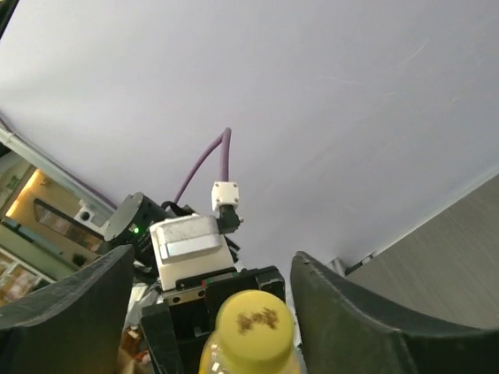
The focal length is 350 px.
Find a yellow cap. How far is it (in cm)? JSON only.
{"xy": [254, 322], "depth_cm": 13.1}
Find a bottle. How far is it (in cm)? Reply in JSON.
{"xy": [248, 371], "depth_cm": 13.1}
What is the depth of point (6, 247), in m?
4.20
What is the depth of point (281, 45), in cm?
67.9
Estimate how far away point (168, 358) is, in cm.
24.8
